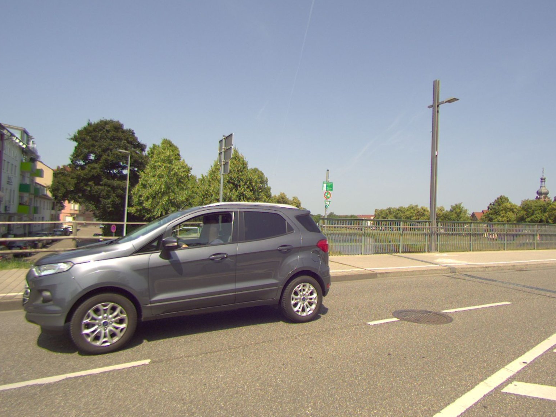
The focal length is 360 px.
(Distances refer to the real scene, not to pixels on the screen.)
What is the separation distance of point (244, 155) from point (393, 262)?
24.6m

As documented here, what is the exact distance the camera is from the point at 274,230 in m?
5.15

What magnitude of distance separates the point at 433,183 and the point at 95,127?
36105mm

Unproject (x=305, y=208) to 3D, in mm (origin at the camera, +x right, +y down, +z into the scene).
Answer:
(425, -3, 5420)

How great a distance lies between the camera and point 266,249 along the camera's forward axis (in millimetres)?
4802

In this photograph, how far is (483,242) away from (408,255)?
602 cm

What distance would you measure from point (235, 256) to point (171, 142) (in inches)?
2392

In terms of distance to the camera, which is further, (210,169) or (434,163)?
(210,169)

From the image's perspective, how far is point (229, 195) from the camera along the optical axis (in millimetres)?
31634

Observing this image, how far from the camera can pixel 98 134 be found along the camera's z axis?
37.9 m

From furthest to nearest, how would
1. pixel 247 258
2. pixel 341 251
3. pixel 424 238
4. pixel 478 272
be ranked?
pixel 424 238
pixel 478 272
pixel 341 251
pixel 247 258

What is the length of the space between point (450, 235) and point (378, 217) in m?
4.16

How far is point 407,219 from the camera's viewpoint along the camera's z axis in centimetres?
1432

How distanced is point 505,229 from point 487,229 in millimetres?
1405

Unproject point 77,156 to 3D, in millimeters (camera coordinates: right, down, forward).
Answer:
(-22045, -5506, 39575)

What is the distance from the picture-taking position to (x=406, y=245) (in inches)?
557

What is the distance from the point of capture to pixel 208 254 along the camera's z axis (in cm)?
445

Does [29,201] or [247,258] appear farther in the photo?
[29,201]

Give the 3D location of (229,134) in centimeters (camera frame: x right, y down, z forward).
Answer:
(-136, -200, 1002)

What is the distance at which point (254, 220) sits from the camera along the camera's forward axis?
5.25m

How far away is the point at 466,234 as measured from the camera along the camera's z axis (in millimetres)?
15860

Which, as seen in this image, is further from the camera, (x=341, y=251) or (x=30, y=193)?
(x=30, y=193)

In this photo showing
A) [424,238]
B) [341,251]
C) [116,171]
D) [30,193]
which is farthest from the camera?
[30,193]
